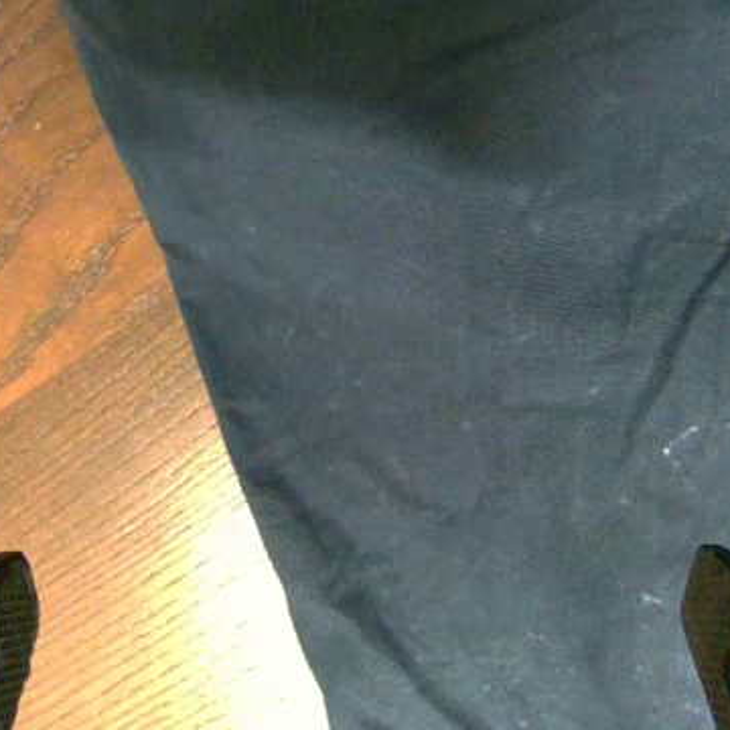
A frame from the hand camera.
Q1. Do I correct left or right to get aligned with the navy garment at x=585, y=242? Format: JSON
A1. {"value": "right"}

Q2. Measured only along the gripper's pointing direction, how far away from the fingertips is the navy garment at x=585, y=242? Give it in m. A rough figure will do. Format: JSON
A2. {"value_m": 0.10}

